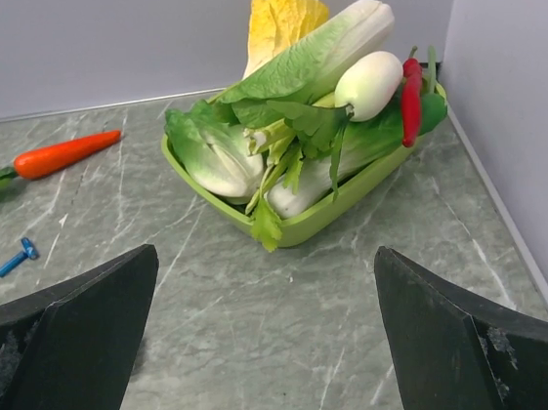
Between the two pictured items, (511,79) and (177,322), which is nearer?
(177,322)

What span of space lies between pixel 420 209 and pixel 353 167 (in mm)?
128

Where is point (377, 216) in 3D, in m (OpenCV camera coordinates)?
(0.134, 0.015, 0.498)

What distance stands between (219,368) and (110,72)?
612 millimetres

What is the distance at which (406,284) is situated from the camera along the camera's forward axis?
0.110m

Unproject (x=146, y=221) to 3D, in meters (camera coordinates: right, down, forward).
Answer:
(-0.184, 0.023, 0.553)

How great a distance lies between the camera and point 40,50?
712mm

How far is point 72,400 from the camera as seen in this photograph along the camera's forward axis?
9.0cm

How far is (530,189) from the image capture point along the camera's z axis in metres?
0.458

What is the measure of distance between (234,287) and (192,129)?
0.641ft

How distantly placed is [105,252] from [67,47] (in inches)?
16.85

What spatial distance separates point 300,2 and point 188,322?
44.9 centimetres

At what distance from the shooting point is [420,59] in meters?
0.717

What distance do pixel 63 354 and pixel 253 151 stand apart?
320 millimetres

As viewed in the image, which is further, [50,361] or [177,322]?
[177,322]

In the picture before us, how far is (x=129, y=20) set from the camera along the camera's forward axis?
2.207ft

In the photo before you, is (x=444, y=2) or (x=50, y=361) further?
(x=444, y=2)

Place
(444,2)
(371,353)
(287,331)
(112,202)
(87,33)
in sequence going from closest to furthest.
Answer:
(371,353) < (287,331) < (112,202) < (444,2) < (87,33)

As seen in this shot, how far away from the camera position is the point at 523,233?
1.556ft

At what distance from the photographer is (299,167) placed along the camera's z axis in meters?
0.380

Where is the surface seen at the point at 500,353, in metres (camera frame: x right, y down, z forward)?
(0.038, 0.025, 0.064)

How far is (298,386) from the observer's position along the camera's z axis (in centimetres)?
37.6

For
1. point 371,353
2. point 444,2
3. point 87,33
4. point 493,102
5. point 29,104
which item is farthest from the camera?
point 29,104
